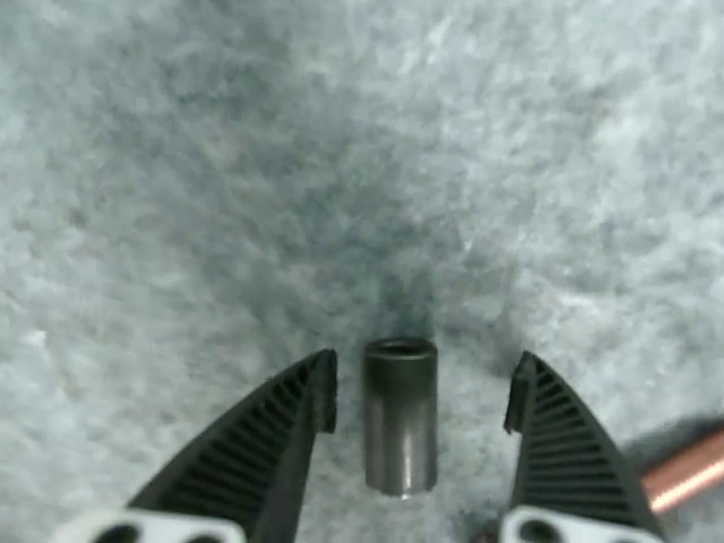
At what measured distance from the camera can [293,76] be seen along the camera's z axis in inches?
4.97

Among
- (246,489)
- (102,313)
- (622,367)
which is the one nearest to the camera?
(246,489)

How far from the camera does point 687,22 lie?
0.359 feet

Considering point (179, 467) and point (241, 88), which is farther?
point (241, 88)

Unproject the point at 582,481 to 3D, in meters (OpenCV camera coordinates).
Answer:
(0.034, 0.034, 0.084)

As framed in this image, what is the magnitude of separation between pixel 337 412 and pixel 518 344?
0.164ft

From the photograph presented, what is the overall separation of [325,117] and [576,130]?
59 millimetres

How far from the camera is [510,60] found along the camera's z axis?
0.383 feet

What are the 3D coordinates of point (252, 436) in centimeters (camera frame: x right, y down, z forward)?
(-2.3, 3.1, 9.6)

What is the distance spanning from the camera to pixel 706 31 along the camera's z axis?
0.109m

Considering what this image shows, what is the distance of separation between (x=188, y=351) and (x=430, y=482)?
0.240 feet

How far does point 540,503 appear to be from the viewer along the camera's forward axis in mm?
80

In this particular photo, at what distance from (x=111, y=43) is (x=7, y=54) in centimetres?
3.3

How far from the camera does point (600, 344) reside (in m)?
0.120

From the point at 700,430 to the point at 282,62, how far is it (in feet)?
0.435

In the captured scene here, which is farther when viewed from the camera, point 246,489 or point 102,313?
point 102,313

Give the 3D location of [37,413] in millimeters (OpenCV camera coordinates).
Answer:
(-101, 42, 153)

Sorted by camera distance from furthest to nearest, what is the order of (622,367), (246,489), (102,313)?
1. (102,313)
2. (622,367)
3. (246,489)

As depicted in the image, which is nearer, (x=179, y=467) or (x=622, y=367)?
(x=179, y=467)

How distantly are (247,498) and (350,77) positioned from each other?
9.4 centimetres

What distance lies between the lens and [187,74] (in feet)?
0.430

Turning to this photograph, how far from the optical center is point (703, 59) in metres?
0.110

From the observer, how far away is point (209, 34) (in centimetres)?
12.9
